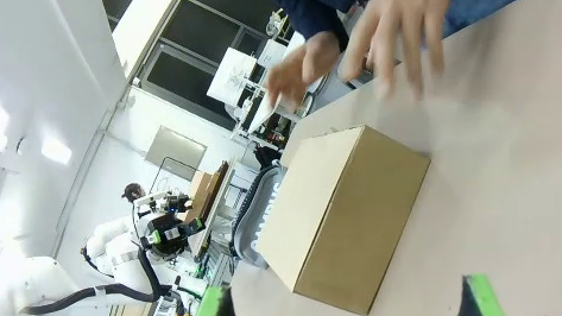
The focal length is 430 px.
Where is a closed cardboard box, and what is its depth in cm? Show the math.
Location: (345, 215)
Opposite edges: (303, 296), (372, 130)
Size in pixels = √((372 - 303)² + (296 - 130)²) = 180 px
True size ≈ 18.7 cm
Depth = focal length × true size / size in pixels = 430 × 18.7 / 180 = 44.7 cm
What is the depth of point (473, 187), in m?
0.365
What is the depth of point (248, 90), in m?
4.928
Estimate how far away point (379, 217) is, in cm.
44.5
